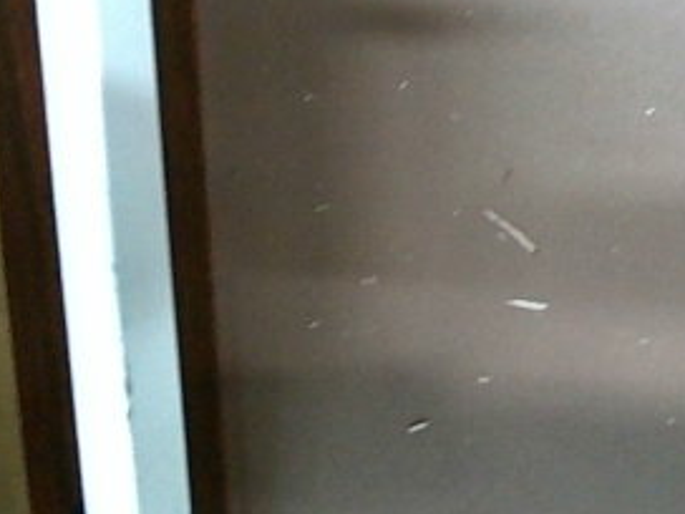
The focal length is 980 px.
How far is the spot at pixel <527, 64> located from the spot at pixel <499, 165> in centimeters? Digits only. 2.8
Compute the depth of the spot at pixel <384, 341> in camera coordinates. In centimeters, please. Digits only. 28.6
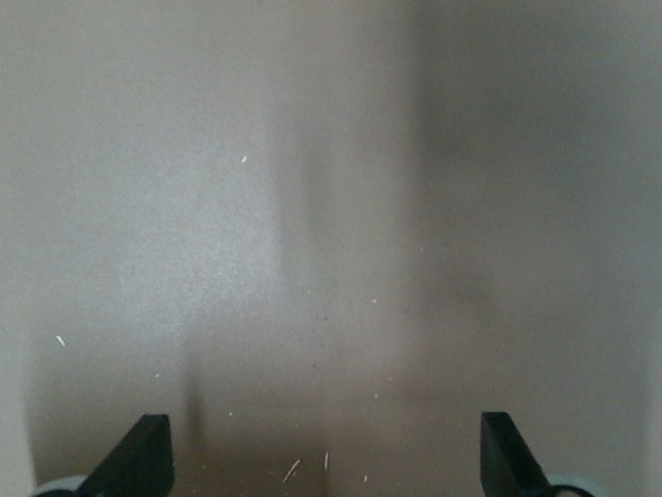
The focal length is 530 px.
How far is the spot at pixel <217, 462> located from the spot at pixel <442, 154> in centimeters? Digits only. 21.8
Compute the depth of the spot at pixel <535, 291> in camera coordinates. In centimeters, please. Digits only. 29.6
